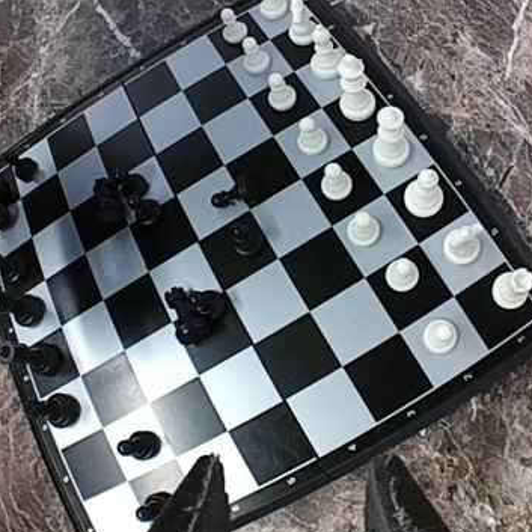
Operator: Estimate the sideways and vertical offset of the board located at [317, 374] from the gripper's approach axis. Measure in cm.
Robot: 1.0 cm right and 8.4 cm down
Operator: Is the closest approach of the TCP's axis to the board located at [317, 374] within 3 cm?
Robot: No
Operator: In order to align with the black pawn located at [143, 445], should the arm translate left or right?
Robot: Left
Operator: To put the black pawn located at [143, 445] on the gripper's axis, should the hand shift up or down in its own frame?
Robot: Down
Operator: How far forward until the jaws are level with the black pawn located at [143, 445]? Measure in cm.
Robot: Approx. 10.1 cm
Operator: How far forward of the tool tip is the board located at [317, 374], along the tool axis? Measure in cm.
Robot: Approx. 12.1 cm
